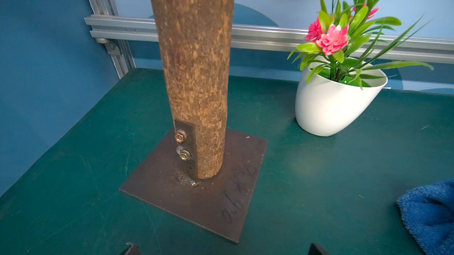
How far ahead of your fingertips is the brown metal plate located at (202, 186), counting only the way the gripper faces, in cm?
8.7 centimetres
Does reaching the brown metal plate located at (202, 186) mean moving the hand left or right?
left
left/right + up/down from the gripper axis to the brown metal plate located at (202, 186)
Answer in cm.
left by 2.5 centimetres and down by 3.9 centimetres
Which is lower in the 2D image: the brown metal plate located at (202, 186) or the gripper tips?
the gripper tips
